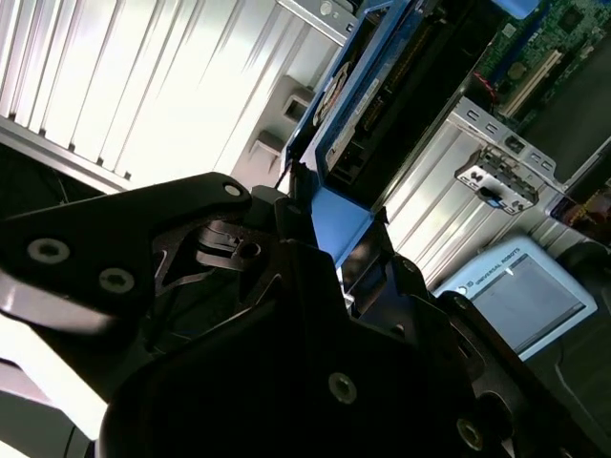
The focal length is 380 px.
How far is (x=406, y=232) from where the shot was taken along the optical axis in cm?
57.3

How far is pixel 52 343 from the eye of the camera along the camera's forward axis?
0.201 ft

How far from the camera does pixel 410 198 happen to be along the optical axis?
549 mm

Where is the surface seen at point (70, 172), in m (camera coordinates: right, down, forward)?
(-0.327, -0.077, 0.523)

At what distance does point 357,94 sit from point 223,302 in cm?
158.1

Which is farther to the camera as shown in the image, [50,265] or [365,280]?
[365,280]

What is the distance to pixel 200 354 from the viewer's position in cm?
6.6

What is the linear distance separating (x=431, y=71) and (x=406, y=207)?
0.448 m

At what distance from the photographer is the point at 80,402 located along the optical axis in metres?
0.061

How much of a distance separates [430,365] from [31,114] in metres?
0.588

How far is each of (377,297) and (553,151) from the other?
1.298 feet

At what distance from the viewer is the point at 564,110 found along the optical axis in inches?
17.01

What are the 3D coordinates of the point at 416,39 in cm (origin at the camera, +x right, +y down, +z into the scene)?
(3.6, -6.1, 12.1)

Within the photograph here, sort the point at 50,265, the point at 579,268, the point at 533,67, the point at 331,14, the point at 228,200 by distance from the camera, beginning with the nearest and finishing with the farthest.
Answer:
the point at 50,265 < the point at 228,200 < the point at 331,14 < the point at 533,67 < the point at 579,268

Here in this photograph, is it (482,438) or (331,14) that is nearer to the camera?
(482,438)

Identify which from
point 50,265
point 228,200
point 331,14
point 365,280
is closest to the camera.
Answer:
point 50,265

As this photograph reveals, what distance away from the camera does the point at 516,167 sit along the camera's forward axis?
15.53 inches

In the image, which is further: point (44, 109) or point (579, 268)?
point (579, 268)

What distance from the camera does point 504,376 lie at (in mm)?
99

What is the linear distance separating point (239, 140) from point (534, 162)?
1.133ft

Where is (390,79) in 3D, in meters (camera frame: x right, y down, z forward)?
(0.029, -0.049, 0.126)

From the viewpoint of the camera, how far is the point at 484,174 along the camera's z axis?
0.390 metres

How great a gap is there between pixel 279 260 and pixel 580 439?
82mm
